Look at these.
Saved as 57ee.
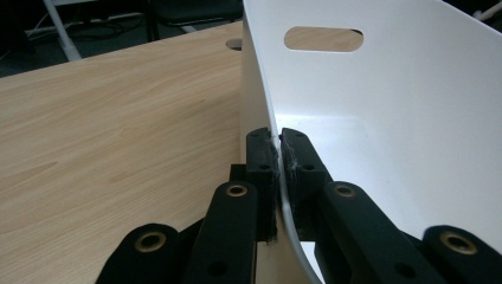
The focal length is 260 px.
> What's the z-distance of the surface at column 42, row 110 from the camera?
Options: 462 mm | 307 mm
307 mm
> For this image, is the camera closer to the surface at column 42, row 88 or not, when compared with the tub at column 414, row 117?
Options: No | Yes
No
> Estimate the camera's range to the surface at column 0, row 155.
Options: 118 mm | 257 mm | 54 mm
257 mm
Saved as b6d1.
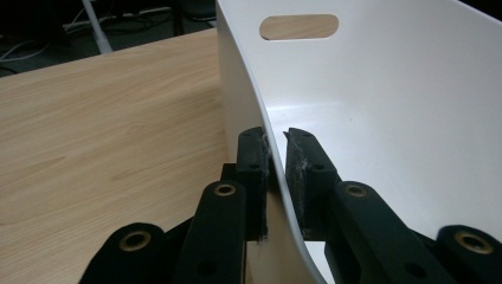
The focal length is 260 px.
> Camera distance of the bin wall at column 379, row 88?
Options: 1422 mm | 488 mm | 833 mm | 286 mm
286 mm
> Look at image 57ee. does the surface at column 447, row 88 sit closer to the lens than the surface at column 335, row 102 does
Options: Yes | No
Yes
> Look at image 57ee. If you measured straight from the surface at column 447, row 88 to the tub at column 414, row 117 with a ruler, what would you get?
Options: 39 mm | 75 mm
39 mm
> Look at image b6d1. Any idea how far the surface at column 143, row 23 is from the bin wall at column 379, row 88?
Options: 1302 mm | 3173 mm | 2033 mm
2033 mm
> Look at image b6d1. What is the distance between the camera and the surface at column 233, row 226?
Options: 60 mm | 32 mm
60 mm
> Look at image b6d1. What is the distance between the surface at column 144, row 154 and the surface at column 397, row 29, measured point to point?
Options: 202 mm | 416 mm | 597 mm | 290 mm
290 mm
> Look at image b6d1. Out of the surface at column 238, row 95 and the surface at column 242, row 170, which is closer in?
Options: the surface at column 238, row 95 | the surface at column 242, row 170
the surface at column 242, row 170
